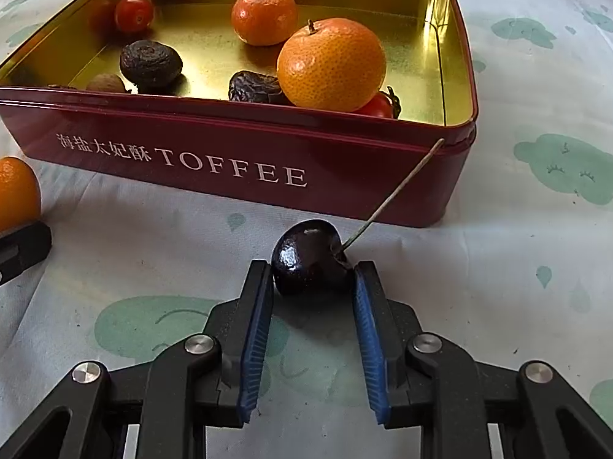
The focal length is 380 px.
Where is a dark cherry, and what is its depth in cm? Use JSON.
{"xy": [311, 257], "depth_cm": 11.2}
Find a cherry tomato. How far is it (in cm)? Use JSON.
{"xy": [134, 14], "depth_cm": 23.6}
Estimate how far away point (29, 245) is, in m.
0.123
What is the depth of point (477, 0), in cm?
28.4
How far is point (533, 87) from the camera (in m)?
0.203
